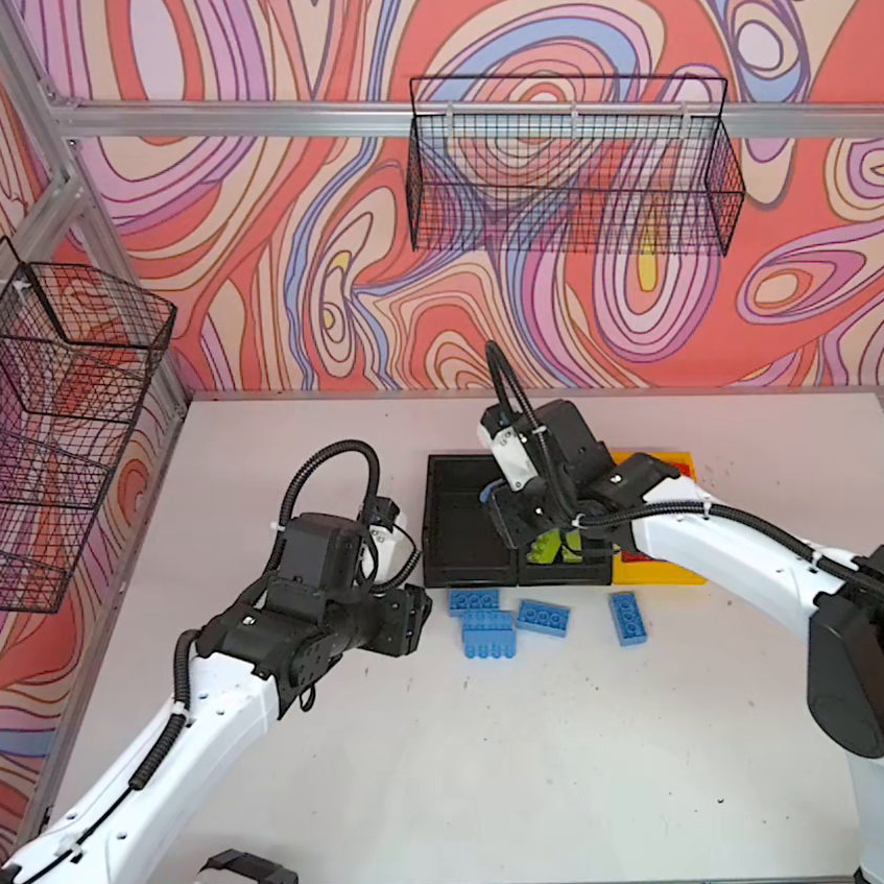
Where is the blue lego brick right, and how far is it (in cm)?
(630, 628), 95.6 cm
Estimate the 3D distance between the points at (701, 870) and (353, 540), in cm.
51.2
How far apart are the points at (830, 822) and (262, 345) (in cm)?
101.4
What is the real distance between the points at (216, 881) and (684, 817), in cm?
47.5
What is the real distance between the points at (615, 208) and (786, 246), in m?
0.256
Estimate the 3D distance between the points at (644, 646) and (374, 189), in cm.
69.2
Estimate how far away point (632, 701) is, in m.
0.919
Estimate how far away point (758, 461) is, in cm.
116.3
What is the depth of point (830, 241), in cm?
107.6
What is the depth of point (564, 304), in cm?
116.8
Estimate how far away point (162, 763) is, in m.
0.472
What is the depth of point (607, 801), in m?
0.838
